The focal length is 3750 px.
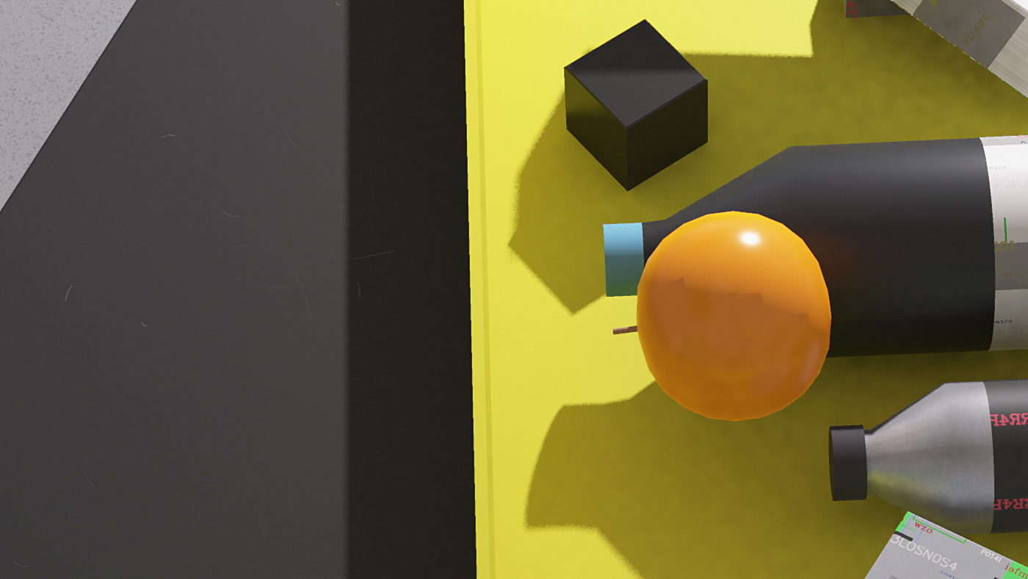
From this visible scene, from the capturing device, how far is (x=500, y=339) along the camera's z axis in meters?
1.585

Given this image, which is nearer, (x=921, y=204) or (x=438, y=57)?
(x=921, y=204)

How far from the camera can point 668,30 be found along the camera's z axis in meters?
1.681

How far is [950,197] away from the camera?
1.510 meters

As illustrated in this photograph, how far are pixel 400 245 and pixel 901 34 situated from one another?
247mm

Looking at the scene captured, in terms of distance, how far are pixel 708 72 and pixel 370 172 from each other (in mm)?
158

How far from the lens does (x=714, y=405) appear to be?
146.0 cm

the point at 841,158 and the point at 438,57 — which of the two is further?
the point at 438,57

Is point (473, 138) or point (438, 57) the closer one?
point (473, 138)

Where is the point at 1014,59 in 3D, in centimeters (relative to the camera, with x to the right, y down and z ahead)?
(21.6, -9.9, 161.9)

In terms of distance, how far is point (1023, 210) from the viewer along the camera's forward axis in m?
1.507

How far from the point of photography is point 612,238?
154.0 centimetres

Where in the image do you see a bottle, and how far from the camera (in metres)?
(885,239), 1.506 metres

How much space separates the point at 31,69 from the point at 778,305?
113.3 centimetres

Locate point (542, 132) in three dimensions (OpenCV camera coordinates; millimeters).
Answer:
(12, -69, 1650)

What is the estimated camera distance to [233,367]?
5.200ft

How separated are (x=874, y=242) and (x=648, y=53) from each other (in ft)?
0.536

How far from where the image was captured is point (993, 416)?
147.8 centimetres
